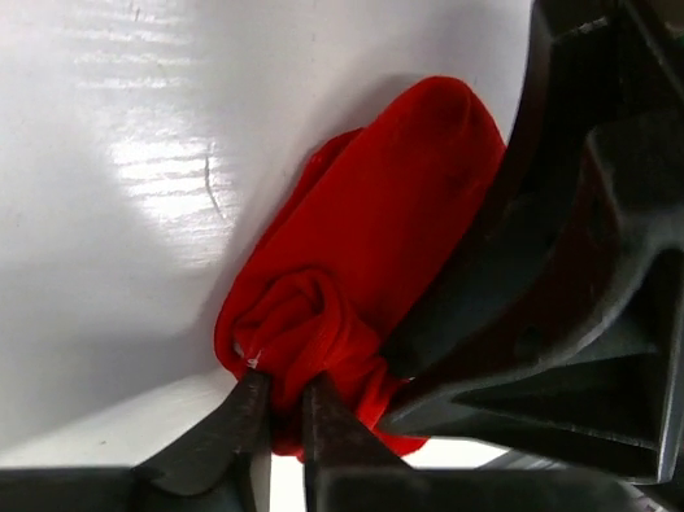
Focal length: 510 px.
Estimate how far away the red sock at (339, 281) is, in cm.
13.6
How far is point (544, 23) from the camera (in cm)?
9.5
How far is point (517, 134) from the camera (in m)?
0.11
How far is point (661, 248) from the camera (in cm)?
7.4
